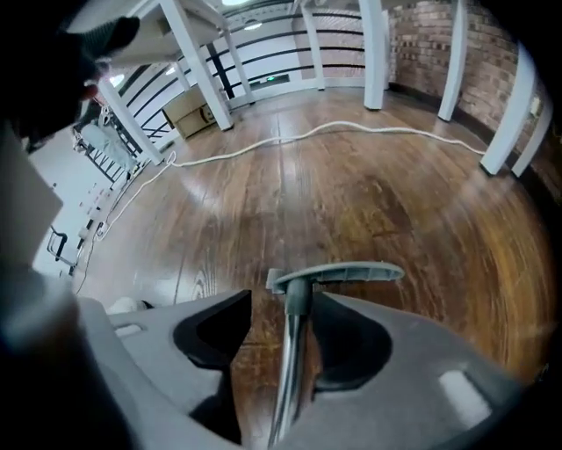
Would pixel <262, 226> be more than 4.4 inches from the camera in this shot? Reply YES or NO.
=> YES.
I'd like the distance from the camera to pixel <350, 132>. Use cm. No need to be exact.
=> I'd say 27 centimetres.
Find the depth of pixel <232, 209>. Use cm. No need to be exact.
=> I'd estimate 23 centimetres.
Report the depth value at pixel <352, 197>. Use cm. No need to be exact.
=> About 18 centimetres.
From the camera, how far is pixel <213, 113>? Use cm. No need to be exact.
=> Depth: 45 centimetres.
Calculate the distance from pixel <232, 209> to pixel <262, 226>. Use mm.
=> Straight line: 76 millimetres.
